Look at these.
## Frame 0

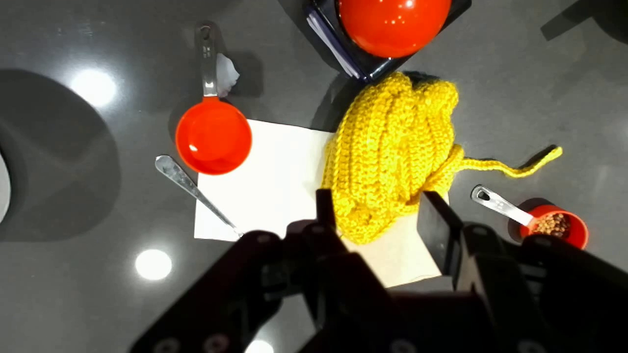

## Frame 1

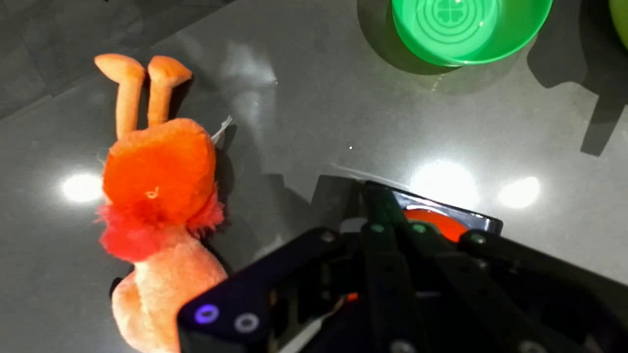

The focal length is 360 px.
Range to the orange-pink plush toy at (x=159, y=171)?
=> By my estimate, the orange-pink plush toy at (x=159, y=171) is 0.239 meters from the camera.
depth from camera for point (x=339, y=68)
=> From the lens, point (x=339, y=68) is about 0.312 meters away.
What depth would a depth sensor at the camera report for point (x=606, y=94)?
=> The scene depth at point (x=606, y=94) is 0.309 meters.
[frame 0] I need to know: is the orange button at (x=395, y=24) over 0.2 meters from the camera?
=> Yes.
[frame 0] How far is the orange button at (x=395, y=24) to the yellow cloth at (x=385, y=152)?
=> Between the orange button at (x=395, y=24) and the yellow cloth at (x=385, y=152), the distance is 0.110 meters.
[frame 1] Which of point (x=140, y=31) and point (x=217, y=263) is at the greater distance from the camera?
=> Measured from the camera, the farther of point (x=140, y=31) and point (x=217, y=263) is point (x=140, y=31).
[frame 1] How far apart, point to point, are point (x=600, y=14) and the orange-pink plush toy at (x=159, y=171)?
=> The orange-pink plush toy at (x=159, y=171) lies at a distance from point (x=600, y=14) of about 0.380 meters.
